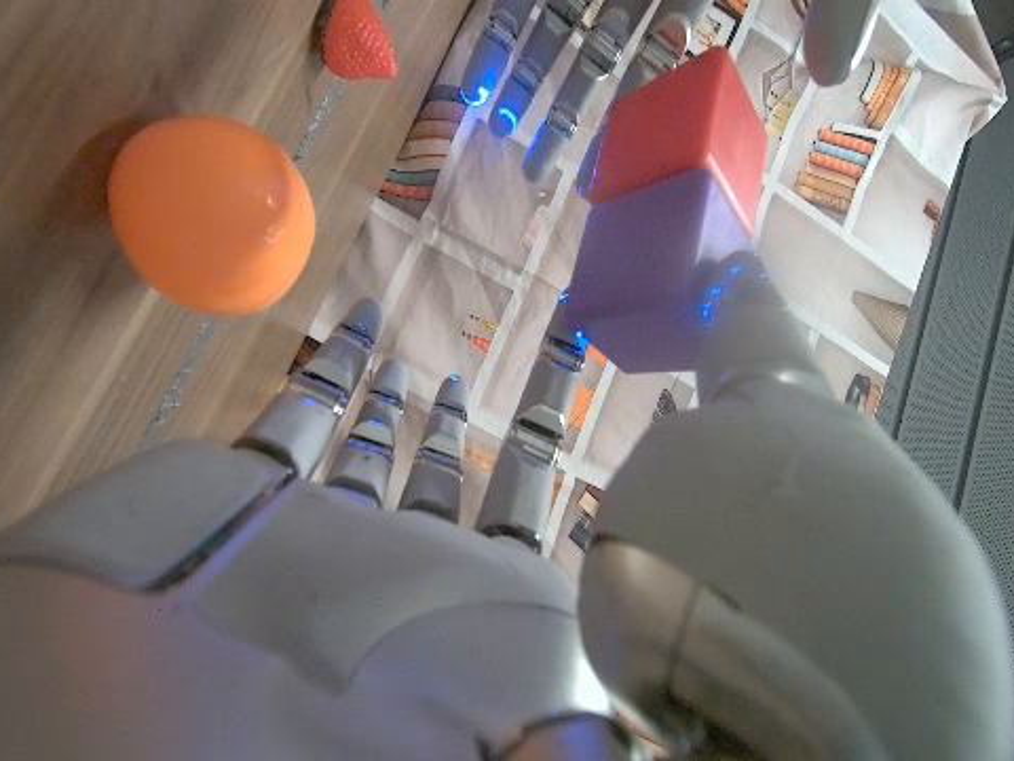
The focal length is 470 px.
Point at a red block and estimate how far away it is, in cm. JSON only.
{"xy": [683, 125], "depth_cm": 13.2}
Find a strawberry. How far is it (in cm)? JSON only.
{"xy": [360, 51], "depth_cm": 28.4}
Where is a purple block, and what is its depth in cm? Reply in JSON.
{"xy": [660, 233], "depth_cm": 12.5}
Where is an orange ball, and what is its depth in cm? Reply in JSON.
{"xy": [210, 193], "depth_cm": 17.2}
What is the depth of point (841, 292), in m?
0.746
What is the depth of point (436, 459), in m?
0.145
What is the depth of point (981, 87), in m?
0.789
